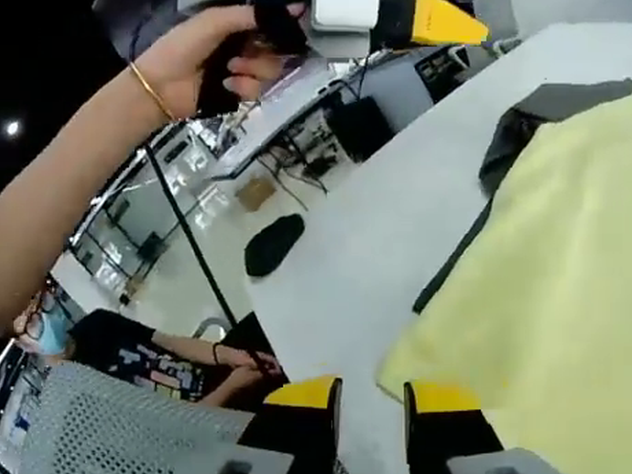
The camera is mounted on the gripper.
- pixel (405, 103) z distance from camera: 194.3 centimetres.
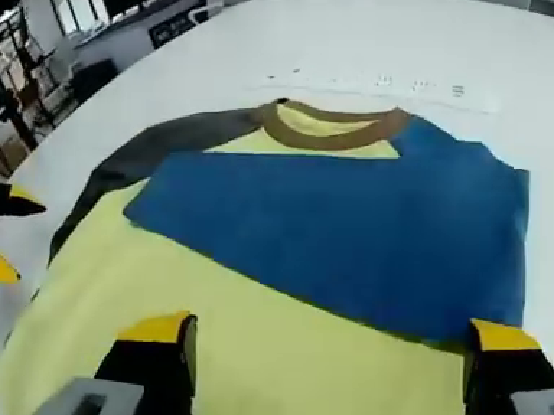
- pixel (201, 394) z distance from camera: 14.1 centimetres.
